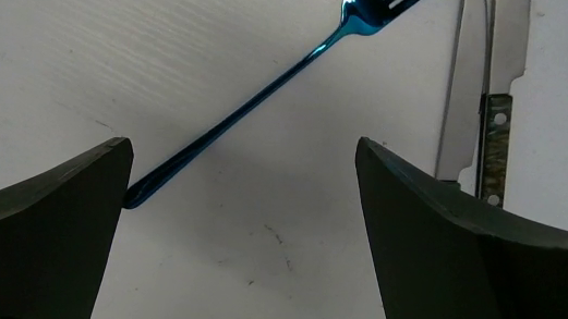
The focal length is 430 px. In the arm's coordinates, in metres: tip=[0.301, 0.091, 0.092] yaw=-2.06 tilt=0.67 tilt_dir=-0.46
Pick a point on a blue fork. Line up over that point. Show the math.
Blue fork: pixel (293, 73)
Where the gripper would land: (252, 100)
Gap right in the image ≈ 0.022 m
Gap up in the image ≈ 0.015 m
Image right, in the arm's axes = (cos(yaw), sin(yaw)) = (cos(-2.06), sin(-2.06)) = (-0.470, -0.883)
Image up, in the arm's axes = (-sin(yaw), cos(yaw)) = (0.883, -0.470)
Move = gap right × image right + gap up × image up = 0.022 × (-0.470, -0.883) + 0.015 × (0.883, -0.470) = (0.003, -0.026) m
New position = tip + move = (0.301, 0.091) + (0.003, -0.026) = (0.304, 0.065) m
Length of the move = √(0.003² + (-0.026)²) = 0.026 m
Lined up before the move (within 0.02 m)? 0.026 ≥ 0.02, so no
